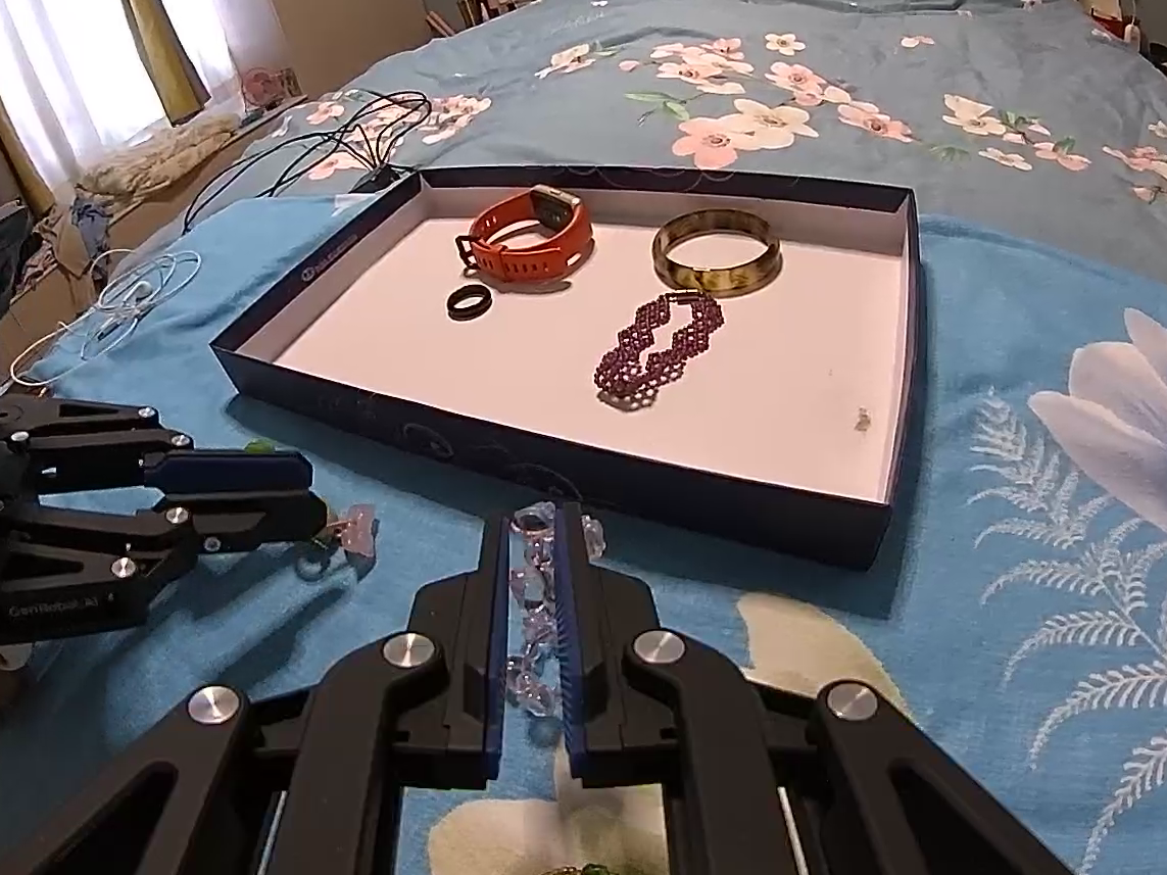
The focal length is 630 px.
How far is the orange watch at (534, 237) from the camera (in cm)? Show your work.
Physical span ≈ 6.7 cm
Edges: (467, 265), (588, 216)
Span in pixels = √((588 - 467)² + (265 - 216)²) = 131 px
Distance = focal length · physical span / span in pixels = 630 · 6.7 / 131 = 32.2 cm
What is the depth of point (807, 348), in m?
0.228
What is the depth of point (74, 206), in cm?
171.6
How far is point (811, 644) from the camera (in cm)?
14.5
